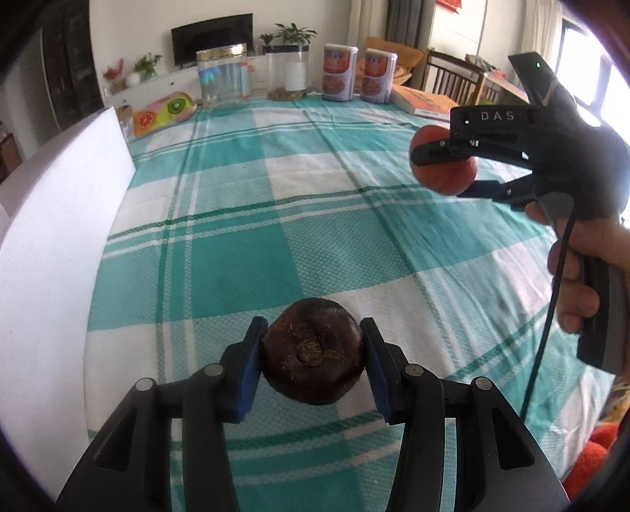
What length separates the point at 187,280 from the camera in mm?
156

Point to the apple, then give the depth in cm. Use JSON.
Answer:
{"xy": [442, 177], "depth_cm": 17.4}

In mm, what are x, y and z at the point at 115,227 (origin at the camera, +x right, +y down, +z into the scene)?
(-197, -34, 184)

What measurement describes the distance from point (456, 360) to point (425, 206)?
149 millimetres

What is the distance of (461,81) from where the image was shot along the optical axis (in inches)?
52.93

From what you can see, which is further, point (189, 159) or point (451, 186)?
point (189, 159)

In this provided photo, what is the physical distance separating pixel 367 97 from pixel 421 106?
0.374 ft

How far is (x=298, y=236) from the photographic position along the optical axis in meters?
0.183

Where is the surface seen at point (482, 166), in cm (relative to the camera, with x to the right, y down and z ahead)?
(26.9, -14.8, 29.2)

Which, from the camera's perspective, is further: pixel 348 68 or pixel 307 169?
pixel 348 68

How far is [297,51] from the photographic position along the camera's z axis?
0.324 m

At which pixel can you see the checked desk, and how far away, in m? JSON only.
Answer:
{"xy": [236, 255], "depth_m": 0.170}

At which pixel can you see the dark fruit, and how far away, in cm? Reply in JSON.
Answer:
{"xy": [312, 356], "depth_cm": 8.6}

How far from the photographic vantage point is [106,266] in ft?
0.514

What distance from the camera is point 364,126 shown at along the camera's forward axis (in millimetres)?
326

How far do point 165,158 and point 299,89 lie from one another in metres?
0.283

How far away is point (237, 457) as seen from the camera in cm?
9.3

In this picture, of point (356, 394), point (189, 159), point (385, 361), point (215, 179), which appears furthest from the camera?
point (189, 159)

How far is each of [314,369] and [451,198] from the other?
0.237 m

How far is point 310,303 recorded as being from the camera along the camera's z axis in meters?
0.102
